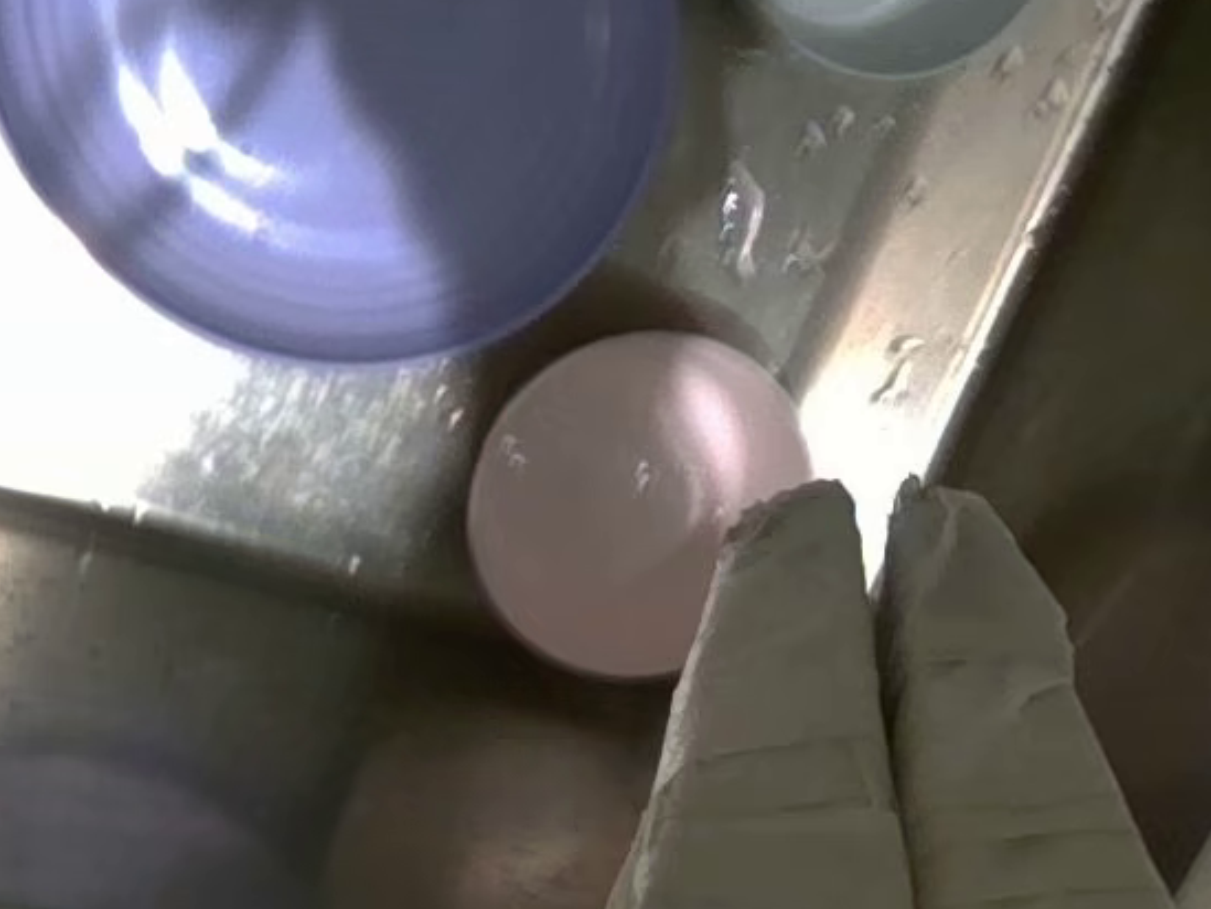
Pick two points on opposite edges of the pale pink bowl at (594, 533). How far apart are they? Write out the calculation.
Physical size: about 12.2 cm
Edge pixels: (523, 639), (722, 345)
Size in pixels = sqrt((722 - 523)^2 + (639 - 345)^2) = 355 px
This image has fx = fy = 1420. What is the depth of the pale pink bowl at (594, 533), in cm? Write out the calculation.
Distance from the camera = focal length * physical size / size in pixels = 1420 * 12.2 / 355 = 48.8 cm
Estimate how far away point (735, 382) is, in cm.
48.4
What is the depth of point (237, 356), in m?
0.454
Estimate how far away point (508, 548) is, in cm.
48.9
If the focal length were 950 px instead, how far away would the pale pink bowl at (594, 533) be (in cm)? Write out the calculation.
Distance from the camera = focal length * physical size / size in pixels = 950 * 12.2 / 355 = 32.6 cm
